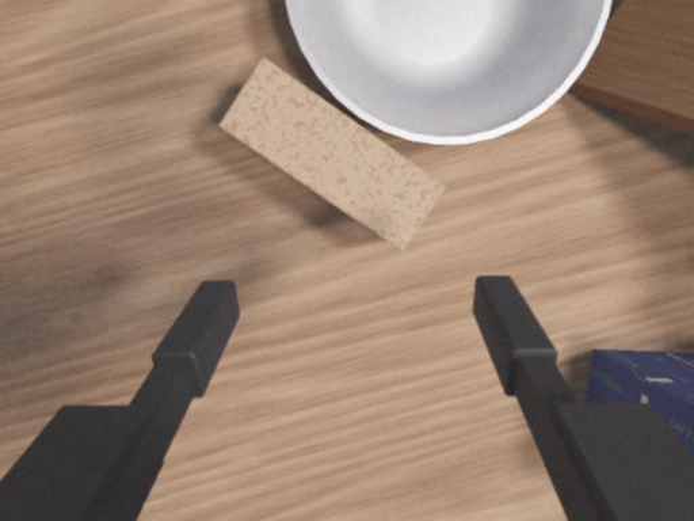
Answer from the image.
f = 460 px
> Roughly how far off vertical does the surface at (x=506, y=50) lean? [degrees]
62°.
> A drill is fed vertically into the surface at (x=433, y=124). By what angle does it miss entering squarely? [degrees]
50°.
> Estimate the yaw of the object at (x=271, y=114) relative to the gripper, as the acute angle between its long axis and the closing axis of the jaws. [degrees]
36°.
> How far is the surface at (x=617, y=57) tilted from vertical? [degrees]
47°.
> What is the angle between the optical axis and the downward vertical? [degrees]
8°.
